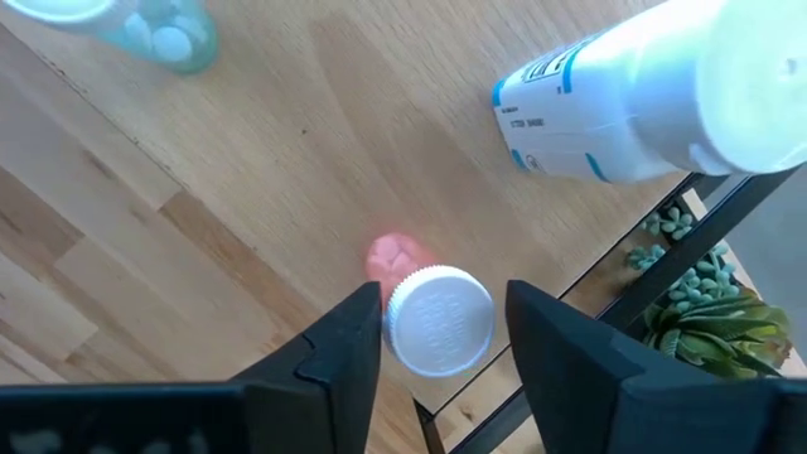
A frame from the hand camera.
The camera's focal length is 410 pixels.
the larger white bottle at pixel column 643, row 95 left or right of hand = Right.
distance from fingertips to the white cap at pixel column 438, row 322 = 13 mm.
